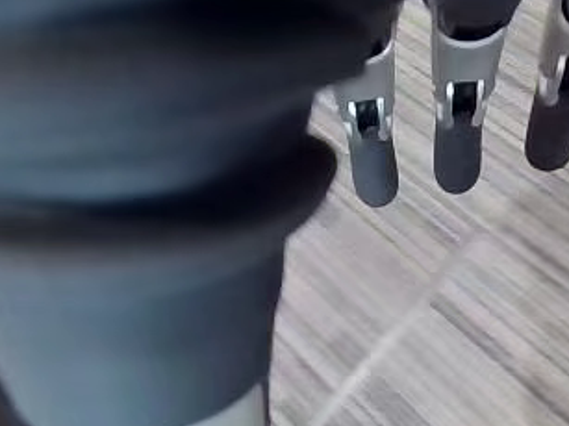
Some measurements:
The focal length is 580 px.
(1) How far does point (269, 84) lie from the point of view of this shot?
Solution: 88 mm
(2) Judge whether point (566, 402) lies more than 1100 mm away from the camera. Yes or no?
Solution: No
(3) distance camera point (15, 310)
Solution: 103 mm
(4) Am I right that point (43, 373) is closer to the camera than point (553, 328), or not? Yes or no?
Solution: Yes
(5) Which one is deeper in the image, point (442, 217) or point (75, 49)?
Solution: Point (442, 217)
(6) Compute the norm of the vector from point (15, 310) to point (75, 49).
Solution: 49 mm
